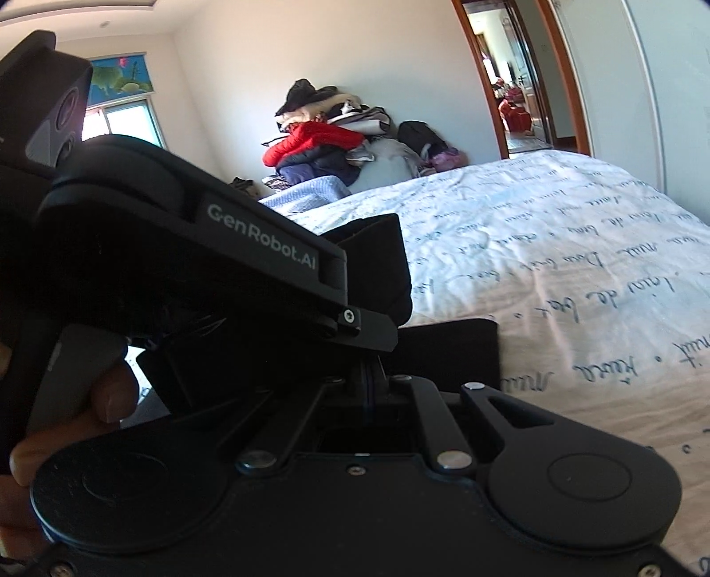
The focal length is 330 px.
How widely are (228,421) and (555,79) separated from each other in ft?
14.09

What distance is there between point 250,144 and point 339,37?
1.31m

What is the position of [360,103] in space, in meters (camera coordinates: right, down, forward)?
(0.024, -1.396, 2.241)

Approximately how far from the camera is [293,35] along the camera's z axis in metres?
2.19

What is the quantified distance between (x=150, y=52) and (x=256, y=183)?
1965mm

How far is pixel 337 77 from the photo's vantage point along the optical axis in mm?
2303

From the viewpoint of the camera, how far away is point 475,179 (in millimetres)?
584

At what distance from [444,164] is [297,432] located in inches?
92.94

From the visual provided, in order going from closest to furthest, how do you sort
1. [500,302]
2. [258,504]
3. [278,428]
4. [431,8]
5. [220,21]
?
[258,504], [278,428], [500,302], [431,8], [220,21]

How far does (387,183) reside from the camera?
2.08m

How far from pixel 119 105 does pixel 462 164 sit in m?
3.04

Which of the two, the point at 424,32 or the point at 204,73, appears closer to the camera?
the point at 424,32

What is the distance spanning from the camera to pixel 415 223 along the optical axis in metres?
0.47

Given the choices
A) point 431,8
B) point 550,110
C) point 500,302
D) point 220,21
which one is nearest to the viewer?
point 500,302

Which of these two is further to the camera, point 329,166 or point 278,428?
point 329,166

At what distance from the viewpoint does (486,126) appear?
218.3 cm

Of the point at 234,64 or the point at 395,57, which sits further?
the point at 234,64

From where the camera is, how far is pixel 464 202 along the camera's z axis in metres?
0.48

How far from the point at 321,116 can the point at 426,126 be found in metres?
0.80

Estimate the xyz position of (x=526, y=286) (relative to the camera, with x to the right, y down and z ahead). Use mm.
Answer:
(138, -1, 246)

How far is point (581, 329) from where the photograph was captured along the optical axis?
18.0cm

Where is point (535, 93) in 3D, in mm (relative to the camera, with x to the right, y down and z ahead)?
(2192, -2382, 3112)

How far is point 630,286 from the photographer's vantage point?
186mm
